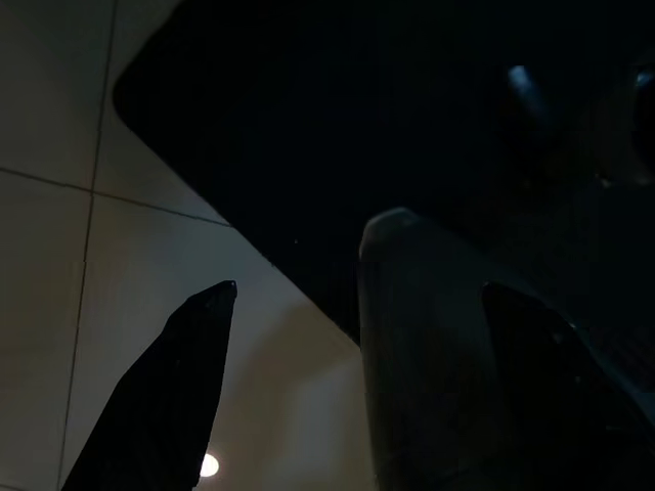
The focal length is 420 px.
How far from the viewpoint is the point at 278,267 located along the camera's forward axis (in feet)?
2.013

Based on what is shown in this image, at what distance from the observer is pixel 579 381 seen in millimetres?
74

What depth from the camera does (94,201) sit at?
60.7cm

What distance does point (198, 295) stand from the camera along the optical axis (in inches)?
4.10

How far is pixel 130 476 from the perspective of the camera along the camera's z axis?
65mm

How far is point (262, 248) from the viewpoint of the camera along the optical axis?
60.9 cm
